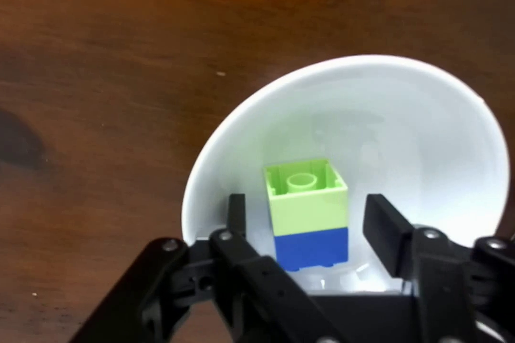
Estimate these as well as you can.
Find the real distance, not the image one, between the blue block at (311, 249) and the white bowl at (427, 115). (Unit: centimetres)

Somewhere around 7.2 centimetres.

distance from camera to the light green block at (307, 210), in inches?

About 5.6 inches.

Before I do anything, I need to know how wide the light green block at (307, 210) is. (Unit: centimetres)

Maybe 3.2 centimetres.

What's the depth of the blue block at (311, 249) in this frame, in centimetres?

Depth: 14.7 centimetres.

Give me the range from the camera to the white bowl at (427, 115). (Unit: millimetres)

About 142 millimetres from the camera.

